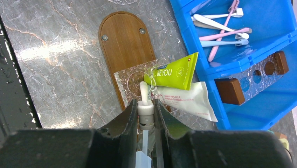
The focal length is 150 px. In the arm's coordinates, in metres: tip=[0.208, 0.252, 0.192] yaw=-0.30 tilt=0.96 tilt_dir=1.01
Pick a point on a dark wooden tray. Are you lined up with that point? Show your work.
Dark wooden tray: at (123, 45)
Spot straight below the gripper: (127, 96)
Error right in the image ≈ 0.007 m (as if seen from straight overhead; perspective puts the point's pixel left of the landing spot)
Error up in the image ≈ 0.098 m
Image right, in the arm's axes = (cos(yaw), sin(yaw)) = (cos(-0.30), sin(-0.30)) = (0.955, -0.296)
Image up, in the arm's axes = (-sin(yaw), cos(yaw)) = (0.296, 0.955)
Move = error right × image right + error up × image up = 0.007 × (0.955, -0.296) + 0.098 × (0.296, 0.955) = (0.036, 0.092) m
Goal = tip + move = (0.208, 0.252) + (0.036, 0.092) = (0.244, 0.344) m
Distance to move = √(0.036² + 0.092²) = 0.099 m
Lined up (within 0.02 m)? 0.099 ≥ 0.02, so no
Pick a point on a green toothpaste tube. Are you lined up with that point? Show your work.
Green toothpaste tube: at (175, 73)
Spot straight below the gripper: (127, 96)
Error right in the image ≈ 0.053 m
Error up in the image ≈ 0.032 m
Image right, in the arm's axes = (cos(yaw), sin(yaw)) = (cos(-0.30), sin(-0.30)) = (0.955, -0.296)
Image up, in the arm's axes = (-sin(yaw), cos(yaw)) = (0.296, 0.955)
Move = error right × image right + error up × image up = 0.053 × (0.955, -0.296) + 0.032 × (0.296, 0.955) = (0.060, 0.015) m
Goal = tip + move = (0.208, 0.252) + (0.060, 0.015) = (0.268, 0.267) m
Distance to move = √(0.060² + 0.015²) = 0.062 m
Lined up (within 0.02 m)? 0.062 ≥ 0.02, so no
